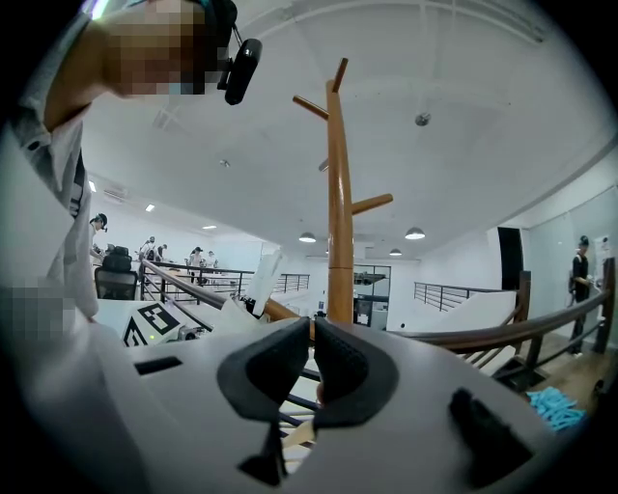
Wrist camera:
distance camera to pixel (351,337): 7cm.
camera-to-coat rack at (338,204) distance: 19cm.
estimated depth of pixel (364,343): 6cm.
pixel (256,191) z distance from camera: 365cm.
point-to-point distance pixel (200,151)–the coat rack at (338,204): 369cm.
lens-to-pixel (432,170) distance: 227cm.
